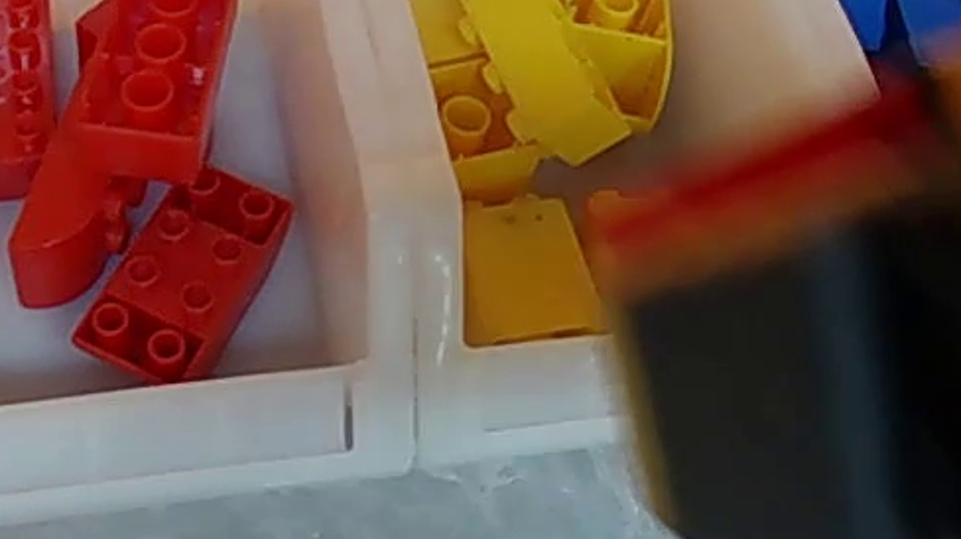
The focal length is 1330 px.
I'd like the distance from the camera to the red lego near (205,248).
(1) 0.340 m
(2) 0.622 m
1
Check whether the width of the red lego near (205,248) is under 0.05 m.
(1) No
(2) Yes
2
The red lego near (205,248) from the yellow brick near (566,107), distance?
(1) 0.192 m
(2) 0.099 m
2
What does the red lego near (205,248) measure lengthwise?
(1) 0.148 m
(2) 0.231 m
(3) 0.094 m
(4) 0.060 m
4
